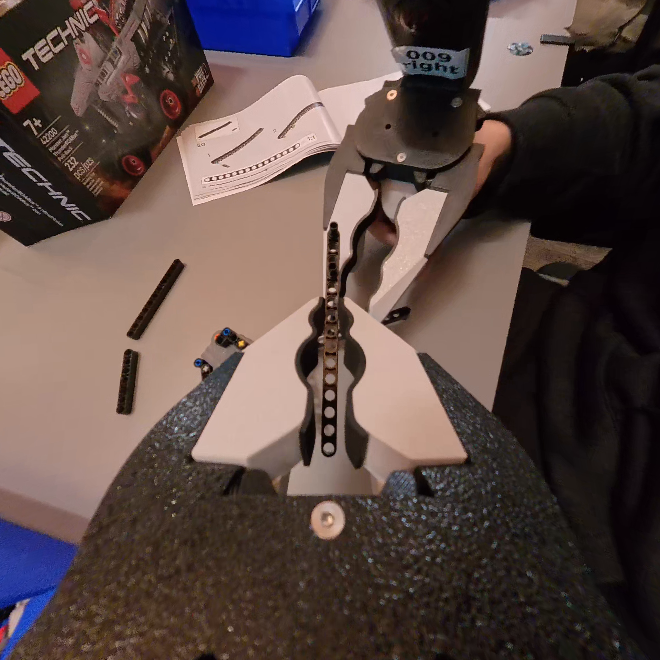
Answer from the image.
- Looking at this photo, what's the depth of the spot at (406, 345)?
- 4.0in
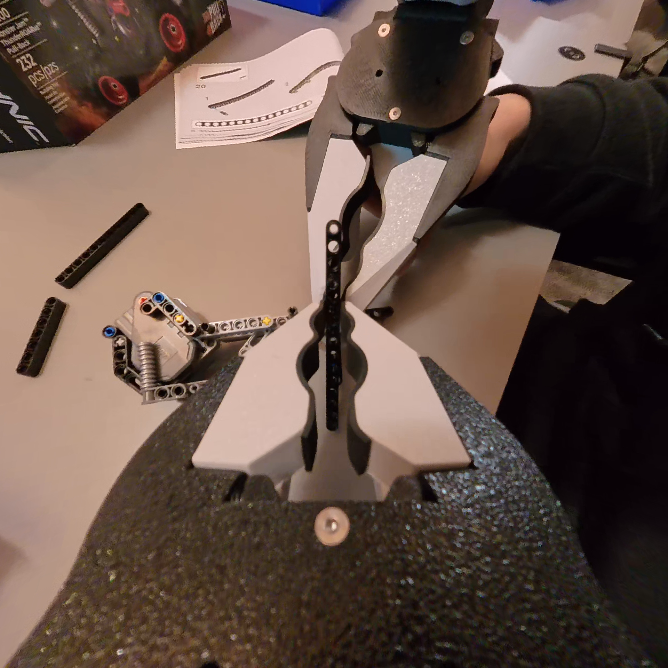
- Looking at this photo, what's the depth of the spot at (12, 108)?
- 9.0in
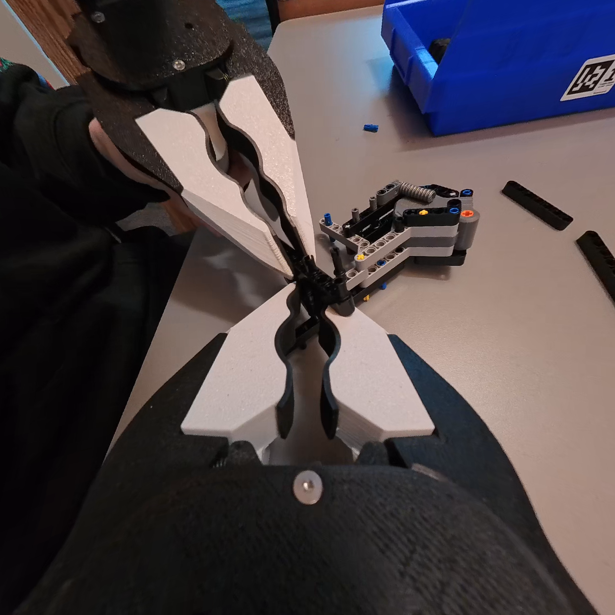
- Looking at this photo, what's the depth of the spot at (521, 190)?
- 8.1in
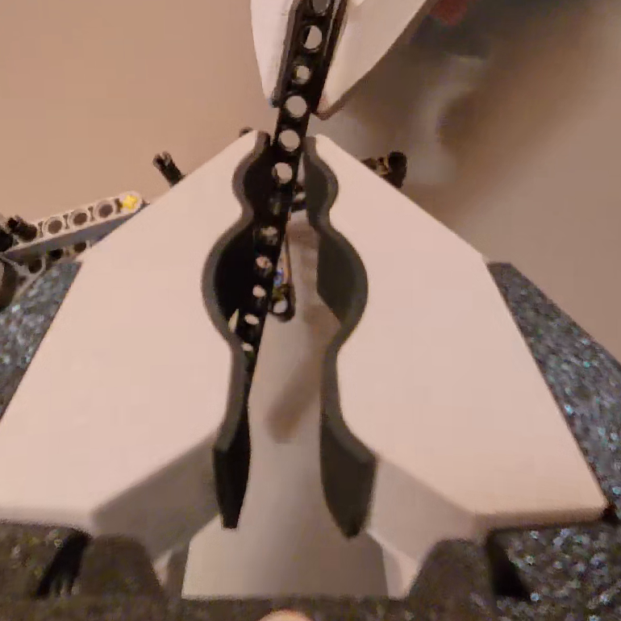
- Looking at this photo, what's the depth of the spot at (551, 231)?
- 9.1in
